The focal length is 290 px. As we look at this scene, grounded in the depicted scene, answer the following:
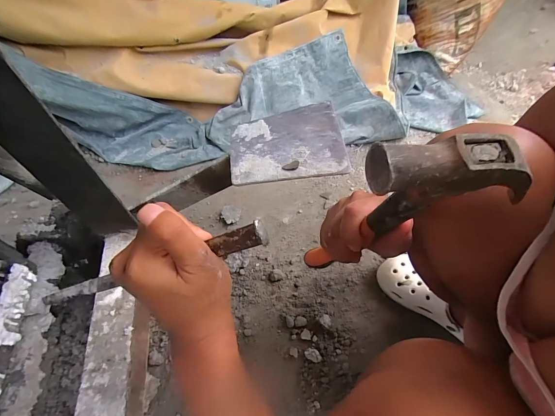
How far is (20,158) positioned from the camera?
11.36 inches

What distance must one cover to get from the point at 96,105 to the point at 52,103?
96 millimetres

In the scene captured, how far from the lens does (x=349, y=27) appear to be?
871 millimetres

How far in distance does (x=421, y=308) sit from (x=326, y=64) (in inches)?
28.34

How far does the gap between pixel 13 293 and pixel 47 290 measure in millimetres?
70

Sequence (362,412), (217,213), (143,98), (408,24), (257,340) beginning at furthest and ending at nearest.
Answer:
1. (408,24)
2. (143,98)
3. (217,213)
4. (257,340)
5. (362,412)

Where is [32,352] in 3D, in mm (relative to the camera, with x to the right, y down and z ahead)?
(-309, 183, 363)

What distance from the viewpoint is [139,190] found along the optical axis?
792 mm

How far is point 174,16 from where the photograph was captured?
2.543 feet

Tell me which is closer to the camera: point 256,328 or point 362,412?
point 362,412

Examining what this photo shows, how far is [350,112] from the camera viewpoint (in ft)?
2.710

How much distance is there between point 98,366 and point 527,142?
0.464 m

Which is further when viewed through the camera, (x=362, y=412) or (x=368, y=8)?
(x=368, y=8)

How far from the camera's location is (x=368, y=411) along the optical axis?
0.164 meters

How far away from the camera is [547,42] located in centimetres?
119.6

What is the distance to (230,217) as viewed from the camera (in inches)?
27.71

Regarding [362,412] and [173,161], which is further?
[173,161]

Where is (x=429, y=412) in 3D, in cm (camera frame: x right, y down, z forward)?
(8.5, 11.5, 15.8)

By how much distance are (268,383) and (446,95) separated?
96.6 centimetres

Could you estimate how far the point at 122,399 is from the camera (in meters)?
0.298

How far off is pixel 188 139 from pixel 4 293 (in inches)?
23.80

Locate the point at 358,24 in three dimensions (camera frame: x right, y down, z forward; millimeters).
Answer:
(245, -554, 872)

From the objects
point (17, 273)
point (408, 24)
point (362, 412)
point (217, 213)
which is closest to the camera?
point (362, 412)
